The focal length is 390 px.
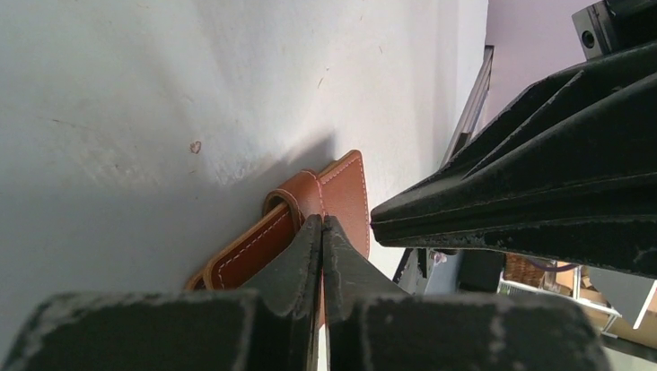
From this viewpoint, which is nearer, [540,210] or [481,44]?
[540,210]

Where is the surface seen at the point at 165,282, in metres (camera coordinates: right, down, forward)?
(-0.048, 0.028, 0.112)

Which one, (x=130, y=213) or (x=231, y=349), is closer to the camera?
(x=231, y=349)

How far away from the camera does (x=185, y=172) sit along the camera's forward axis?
0.11m

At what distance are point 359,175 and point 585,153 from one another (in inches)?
4.53

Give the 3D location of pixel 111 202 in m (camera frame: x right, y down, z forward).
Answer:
(-0.052, 0.004, 0.092)

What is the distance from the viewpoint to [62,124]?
0.258ft

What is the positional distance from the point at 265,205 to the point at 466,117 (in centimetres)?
44.0

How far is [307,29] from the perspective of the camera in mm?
151

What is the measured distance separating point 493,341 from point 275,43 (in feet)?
0.41

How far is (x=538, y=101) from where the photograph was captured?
133mm

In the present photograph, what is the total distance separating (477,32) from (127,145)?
503mm

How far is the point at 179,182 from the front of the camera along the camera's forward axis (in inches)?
4.32

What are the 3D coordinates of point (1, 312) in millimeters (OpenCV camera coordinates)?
(-65, 25, 76)

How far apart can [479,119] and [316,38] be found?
540mm

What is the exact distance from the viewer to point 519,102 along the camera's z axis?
134mm

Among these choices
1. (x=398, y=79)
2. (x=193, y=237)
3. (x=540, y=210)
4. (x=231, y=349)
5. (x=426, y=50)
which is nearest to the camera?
(x=231, y=349)

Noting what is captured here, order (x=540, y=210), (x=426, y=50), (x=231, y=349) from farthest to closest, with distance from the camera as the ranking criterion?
(x=426, y=50) → (x=540, y=210) → (x=231, y=349)

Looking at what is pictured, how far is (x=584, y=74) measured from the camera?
0.11 metres

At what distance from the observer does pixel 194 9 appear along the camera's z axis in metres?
0.10

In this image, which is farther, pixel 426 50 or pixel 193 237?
pixel 426 50

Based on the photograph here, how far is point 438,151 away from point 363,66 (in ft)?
0.78

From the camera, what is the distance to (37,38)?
2.81 inches
